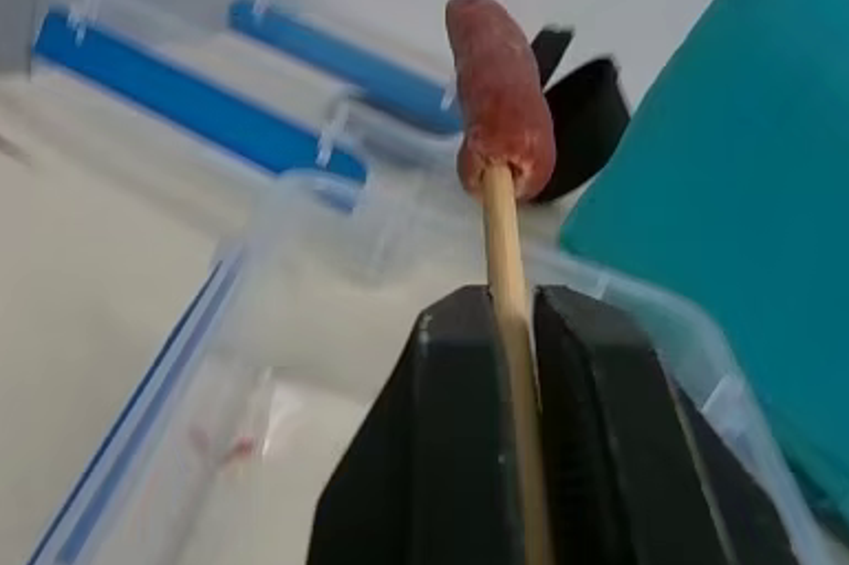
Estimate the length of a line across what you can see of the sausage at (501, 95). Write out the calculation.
Actual size ≈ 1.4 cm
Edge pixels: (458, 99), (542, 93)
Size in the image = √((542 - 458)² + (99 - 93)²) = 84 px
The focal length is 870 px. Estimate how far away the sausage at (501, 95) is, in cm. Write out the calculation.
Distance = focal length · actual size / size in the image = 870 · 1.4 / 84 = 14.5 cm
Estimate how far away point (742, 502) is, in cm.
6.3
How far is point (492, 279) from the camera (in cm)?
10.3
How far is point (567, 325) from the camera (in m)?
0.078
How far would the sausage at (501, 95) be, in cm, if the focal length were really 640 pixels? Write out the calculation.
Distance = focal length · actual size / size in the image = 640 · 1.4 / 84 = 10.7 cm
